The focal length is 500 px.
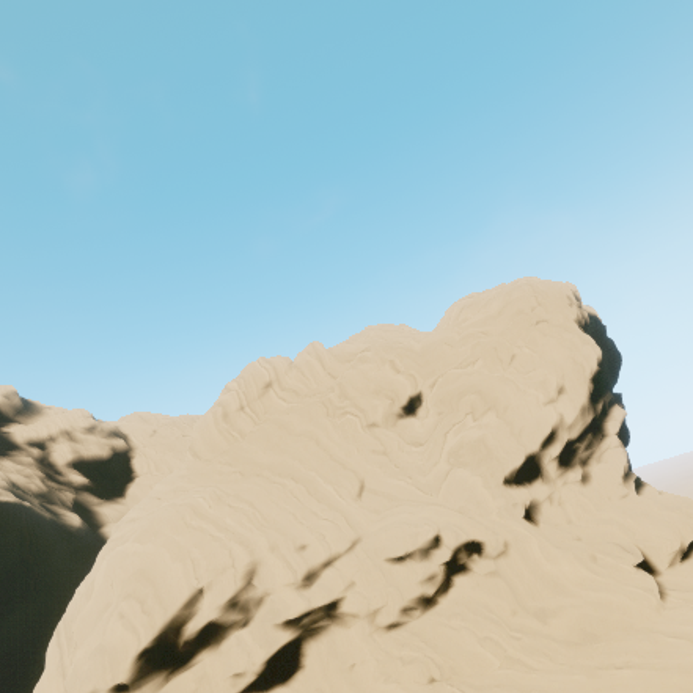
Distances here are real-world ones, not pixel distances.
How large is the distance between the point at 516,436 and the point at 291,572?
15817 millimetres

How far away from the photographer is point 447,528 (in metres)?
28.2

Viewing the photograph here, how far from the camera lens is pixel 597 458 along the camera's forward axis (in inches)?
1245

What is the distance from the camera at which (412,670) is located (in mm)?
25301

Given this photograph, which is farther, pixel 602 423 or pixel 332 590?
pixel 602 423

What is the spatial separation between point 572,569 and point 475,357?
48.6 ft

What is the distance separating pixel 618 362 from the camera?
4124cm

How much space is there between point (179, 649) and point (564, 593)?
2119cm

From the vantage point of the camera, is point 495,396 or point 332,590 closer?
point 332,590

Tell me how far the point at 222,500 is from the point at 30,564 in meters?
45.5

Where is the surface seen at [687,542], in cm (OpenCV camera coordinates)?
(1923, 1119, 2770)

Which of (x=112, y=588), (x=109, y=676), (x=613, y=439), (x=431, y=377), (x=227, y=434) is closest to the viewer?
(x=109, y=676)

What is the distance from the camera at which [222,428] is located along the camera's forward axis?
4108 cm

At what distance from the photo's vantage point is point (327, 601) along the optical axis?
27376mm

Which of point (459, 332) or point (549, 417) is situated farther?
point (459, 332)

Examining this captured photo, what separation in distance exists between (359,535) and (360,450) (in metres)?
7.22

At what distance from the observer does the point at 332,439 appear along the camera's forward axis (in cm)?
3734

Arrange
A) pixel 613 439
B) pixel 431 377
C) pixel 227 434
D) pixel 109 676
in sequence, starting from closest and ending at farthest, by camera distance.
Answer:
pixel 109 676 → pixel 613 439 → pixel 431 377 → pixel 227 434

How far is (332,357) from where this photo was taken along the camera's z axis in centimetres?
4486

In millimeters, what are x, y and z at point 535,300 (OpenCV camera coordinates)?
(13810, -3135, 37144)

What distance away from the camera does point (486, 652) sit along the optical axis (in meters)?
24.9

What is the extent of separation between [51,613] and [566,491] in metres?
64.8

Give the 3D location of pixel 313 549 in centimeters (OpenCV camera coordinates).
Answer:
(-195, 1222, 2922)
